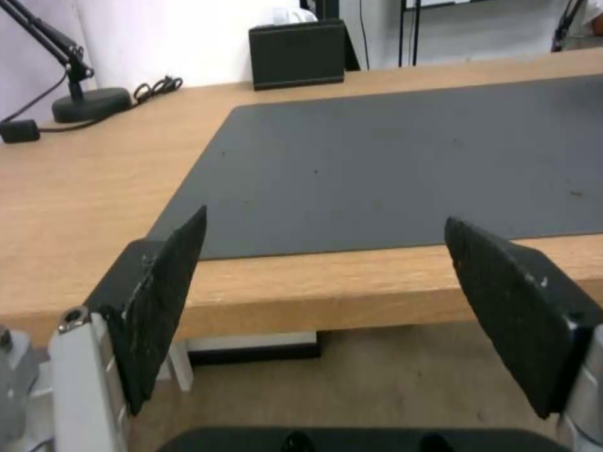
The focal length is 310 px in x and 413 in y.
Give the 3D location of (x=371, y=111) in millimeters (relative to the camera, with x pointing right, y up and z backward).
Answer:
(108, 132, -476)

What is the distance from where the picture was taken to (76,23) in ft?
2.321

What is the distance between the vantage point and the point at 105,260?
0.792 ft

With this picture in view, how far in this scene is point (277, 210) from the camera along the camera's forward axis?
275mm

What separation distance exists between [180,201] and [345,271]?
6.89 inches

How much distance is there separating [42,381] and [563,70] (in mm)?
801

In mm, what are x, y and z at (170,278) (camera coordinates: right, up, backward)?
(-41, -12, -97)

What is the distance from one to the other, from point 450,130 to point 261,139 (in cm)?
24.2

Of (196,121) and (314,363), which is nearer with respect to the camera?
(196,121)

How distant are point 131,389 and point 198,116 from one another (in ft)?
1.708

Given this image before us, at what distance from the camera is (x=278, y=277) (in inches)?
8.42

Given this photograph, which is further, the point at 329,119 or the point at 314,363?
the point at 314,363

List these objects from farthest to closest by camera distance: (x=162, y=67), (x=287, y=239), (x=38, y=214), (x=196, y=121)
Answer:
(x=162, y=67) → (x=196, y=121) → (x=38, y=214) → (x=287, y=239)

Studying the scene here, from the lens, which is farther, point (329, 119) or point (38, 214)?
point (329, 119)

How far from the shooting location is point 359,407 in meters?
1.028

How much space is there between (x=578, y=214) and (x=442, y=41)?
10.184ft

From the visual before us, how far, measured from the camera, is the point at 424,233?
9.18 inches

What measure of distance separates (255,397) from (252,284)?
978 millimetres

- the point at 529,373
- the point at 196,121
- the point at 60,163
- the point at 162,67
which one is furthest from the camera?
the point at 162,67

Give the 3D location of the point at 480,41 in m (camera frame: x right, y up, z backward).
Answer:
(1.651, 1.276, -2.843)

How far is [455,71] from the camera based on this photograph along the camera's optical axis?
0.661 m

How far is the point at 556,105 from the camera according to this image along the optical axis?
433 mm

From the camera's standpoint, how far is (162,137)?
0.471m
